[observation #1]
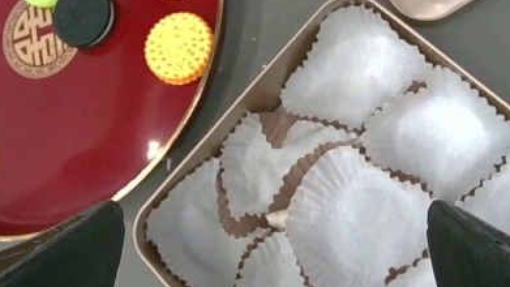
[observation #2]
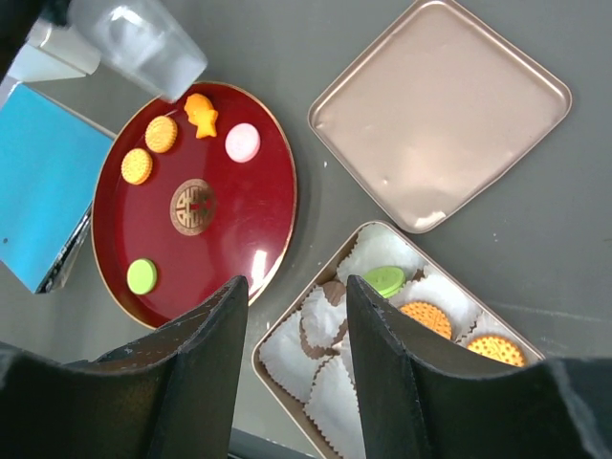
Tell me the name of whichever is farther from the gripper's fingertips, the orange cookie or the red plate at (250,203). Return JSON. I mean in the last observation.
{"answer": "red plate"}
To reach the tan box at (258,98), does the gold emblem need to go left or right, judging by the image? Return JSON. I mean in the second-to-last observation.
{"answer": "right"}
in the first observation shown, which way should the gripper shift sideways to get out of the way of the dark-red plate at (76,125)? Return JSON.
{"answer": "right"}
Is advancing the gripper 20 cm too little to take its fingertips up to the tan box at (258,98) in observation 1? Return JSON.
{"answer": false}
